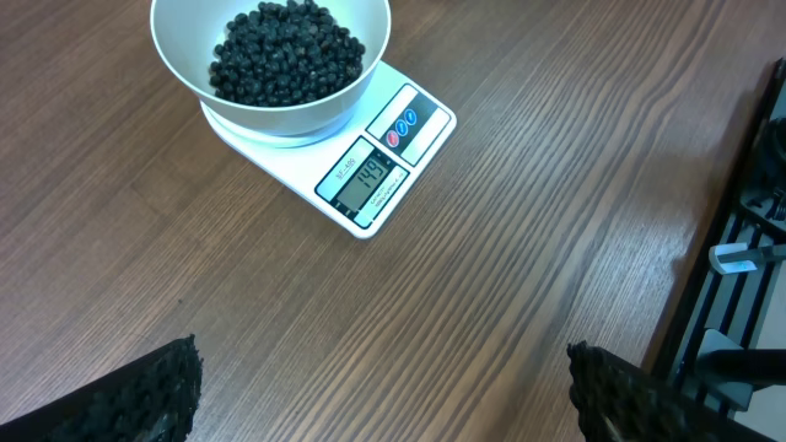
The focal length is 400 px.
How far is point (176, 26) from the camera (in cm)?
28.9
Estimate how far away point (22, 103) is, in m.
0.35
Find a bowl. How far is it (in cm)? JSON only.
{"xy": [189, 22], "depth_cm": 30.5}
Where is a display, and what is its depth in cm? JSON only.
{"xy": [372, 172], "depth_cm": 34.3}
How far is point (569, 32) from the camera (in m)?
0.45
